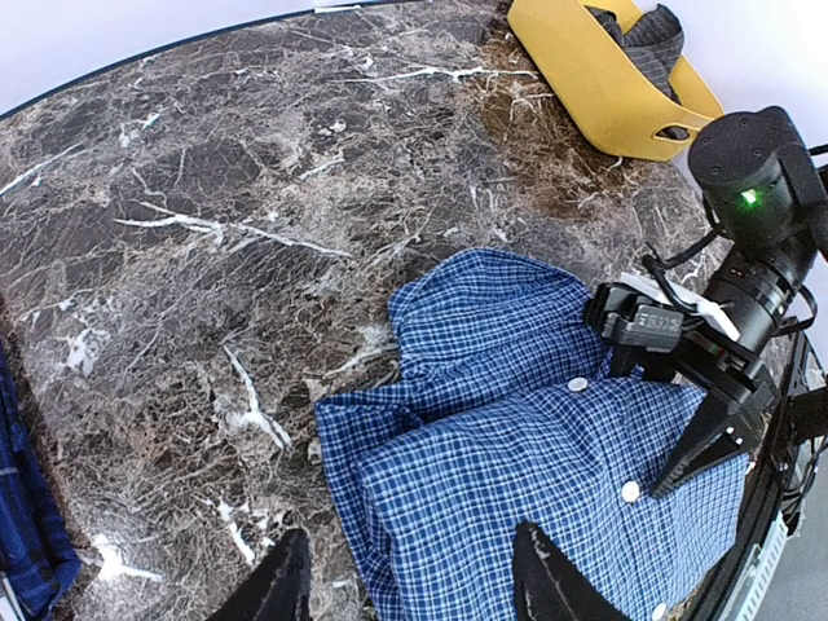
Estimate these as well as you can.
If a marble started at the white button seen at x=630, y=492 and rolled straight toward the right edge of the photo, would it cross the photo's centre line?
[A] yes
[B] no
B
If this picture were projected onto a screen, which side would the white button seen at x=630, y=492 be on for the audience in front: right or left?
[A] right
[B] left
A
